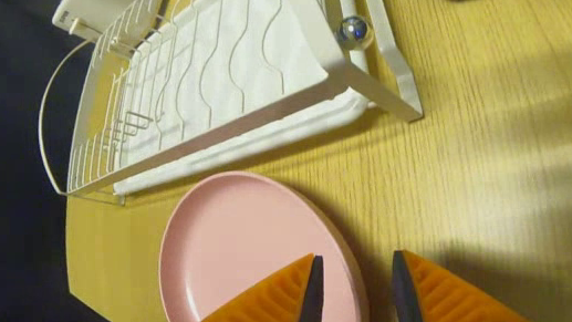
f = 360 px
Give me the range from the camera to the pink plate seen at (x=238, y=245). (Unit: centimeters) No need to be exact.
Around 26 cm
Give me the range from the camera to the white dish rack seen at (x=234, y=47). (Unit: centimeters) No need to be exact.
Around 33 cm
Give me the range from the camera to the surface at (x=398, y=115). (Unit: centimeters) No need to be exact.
Around 18 cm
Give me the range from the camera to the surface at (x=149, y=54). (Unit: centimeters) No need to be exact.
Around 47 cm
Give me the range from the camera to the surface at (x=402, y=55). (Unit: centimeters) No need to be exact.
Around 20 cm
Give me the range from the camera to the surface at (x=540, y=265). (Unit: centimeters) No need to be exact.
Around 13 cm
